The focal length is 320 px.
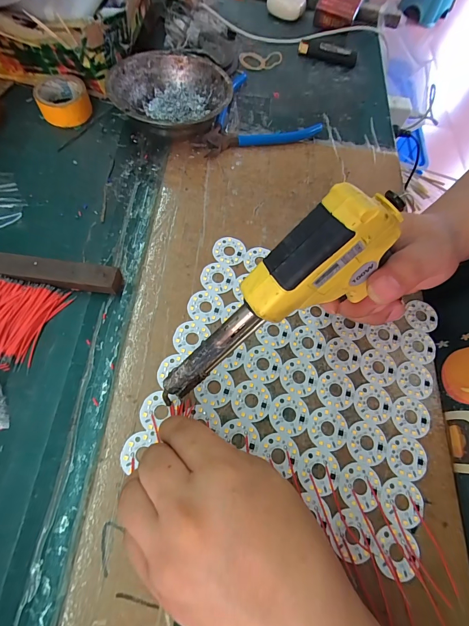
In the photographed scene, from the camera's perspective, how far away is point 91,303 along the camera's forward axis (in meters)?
0.272

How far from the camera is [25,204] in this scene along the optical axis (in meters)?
0.307

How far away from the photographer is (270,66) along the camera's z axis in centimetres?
42.4

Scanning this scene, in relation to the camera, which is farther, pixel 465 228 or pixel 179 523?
pixel 465 228

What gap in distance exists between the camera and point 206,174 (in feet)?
1.098

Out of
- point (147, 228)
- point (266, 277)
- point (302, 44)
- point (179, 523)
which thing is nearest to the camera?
point (179, 523)

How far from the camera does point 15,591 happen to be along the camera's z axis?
19.3cm

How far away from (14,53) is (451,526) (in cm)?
59.1

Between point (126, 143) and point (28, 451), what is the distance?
0.313m

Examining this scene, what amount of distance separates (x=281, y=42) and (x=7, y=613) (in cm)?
64.4

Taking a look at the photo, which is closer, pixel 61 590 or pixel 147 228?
pixel 61 590

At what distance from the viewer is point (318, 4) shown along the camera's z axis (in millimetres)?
448

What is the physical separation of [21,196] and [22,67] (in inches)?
6.71

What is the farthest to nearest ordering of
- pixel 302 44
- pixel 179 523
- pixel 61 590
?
pixel 302 44, pixel 61 590, pixel 179 523

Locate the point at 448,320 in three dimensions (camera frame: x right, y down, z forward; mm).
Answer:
(190, 7, 281)

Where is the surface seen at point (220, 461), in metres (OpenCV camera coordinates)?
(-0.007, 0.072, 0.153)

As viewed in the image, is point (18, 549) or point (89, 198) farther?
point (89, 198)

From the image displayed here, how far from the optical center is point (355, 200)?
0.151 meters

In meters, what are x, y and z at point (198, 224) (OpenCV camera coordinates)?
(-0.035, -0.086, 0.307)

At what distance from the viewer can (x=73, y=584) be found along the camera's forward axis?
195 mm

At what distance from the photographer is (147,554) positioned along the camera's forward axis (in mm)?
147

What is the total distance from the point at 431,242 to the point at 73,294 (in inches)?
10.89

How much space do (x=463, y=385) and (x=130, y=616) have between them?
0.274 m
